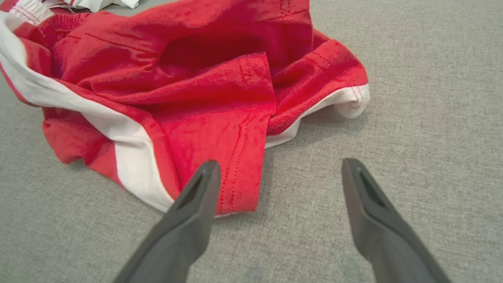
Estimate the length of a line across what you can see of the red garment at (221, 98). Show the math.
Physical size ≈ 20.9 cm
Edge pixels: (45, 119), (366, 82)
Apparent size = sqrt((366 - 45)^2 + (119 - 82)^2) = 323 px
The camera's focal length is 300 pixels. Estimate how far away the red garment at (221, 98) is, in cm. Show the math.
Depth = focal length * physical size / apparent size = 300 * 20.9 / 323 = 19.4 cm
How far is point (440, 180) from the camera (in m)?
0.155
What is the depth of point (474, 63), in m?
0.210
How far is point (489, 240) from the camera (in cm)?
13.4
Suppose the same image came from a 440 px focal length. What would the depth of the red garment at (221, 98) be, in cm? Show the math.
Depth = focal length * physical size / apparent size = 440 * 20.9 / 323 = 28.5 cm
